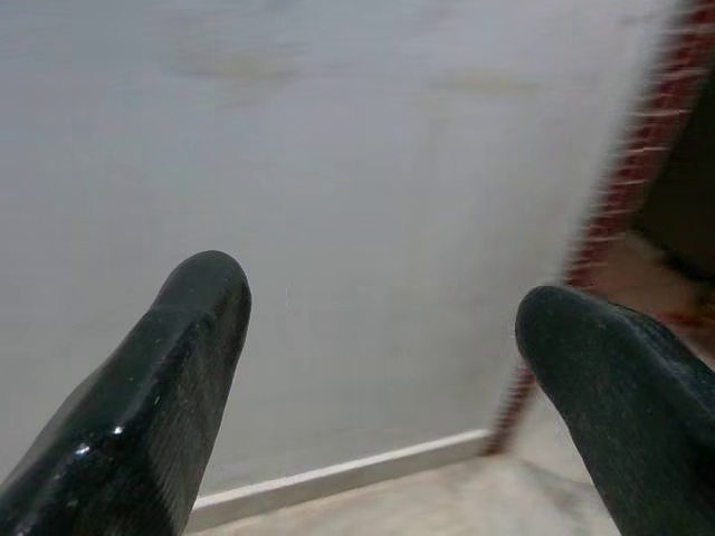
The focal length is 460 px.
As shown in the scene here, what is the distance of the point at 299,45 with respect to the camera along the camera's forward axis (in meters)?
0.456

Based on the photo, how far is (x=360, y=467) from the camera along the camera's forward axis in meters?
0.917

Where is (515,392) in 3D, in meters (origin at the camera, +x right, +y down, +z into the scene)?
(0.315, 0.248, 0.918)

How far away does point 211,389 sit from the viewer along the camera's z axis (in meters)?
0.078

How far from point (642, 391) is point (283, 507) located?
0.974 meters

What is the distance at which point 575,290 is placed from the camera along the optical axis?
9.3 centimetres

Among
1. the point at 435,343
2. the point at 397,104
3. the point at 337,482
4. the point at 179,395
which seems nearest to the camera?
the point at 179,395

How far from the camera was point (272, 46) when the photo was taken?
447mm

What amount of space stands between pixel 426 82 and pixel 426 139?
2.75 inches

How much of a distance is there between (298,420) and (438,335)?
285mm

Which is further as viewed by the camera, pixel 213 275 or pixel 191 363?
pixel 213 275

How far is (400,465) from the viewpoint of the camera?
0.961 meters

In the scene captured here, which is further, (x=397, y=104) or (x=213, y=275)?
(x=397, y=104)

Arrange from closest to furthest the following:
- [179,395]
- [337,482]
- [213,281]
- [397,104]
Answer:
[179,395] < [213,281] < [397,104] < [337,482]

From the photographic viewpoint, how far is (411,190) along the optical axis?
1.993ft

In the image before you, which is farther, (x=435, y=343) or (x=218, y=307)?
(x=435, y=343)

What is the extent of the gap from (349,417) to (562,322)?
2.590 ft

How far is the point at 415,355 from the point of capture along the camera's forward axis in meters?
0.805

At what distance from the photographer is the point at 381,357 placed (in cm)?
78.1

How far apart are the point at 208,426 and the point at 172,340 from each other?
0.79 inches

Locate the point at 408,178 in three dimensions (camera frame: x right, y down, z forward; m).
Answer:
(0.063, -0.120, 0.594)

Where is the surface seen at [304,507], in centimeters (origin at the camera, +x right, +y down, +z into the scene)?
(-11.2, 47.7, 90.9)

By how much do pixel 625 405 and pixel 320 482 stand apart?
932 millimetres
